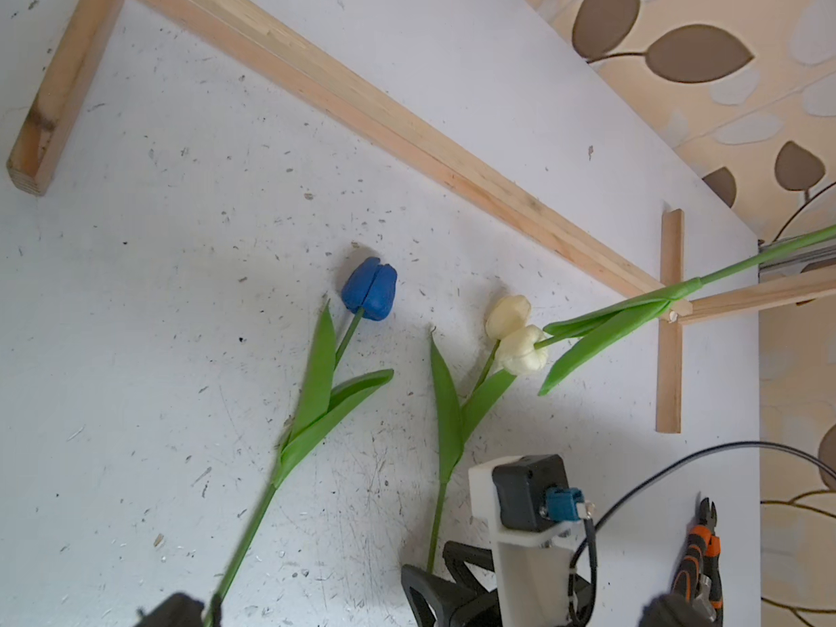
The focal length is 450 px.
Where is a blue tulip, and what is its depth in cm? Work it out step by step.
Position in the image: (371, 283)
Edge pixels: (361, 308), (387, 264)
Apparent size = √((387 - 361)² + (308 - 264)²) = 51 px
Physical size ≈ 3.6 cm
Distance = focal length · physical size / apparent size = 450 · 3.6 / 51 = 31.8 cm
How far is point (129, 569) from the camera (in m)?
0.245
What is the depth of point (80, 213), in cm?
25.2
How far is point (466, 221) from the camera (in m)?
0.410
